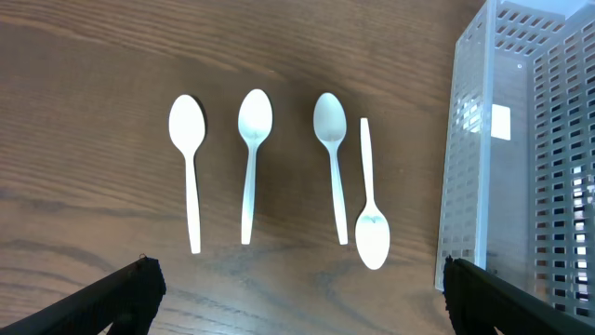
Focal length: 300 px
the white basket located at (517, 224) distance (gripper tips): 34.8 centimeters
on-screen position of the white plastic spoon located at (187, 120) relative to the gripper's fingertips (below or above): Above
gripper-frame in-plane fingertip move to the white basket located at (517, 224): Right by 24.6 centimeters; down by 13.5 centimeters
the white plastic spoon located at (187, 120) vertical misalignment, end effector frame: Down by 2.6 centimeters
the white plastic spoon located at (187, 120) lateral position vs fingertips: Left by 12.2 centimeters
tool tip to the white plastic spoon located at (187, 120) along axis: 24.6 centimeters
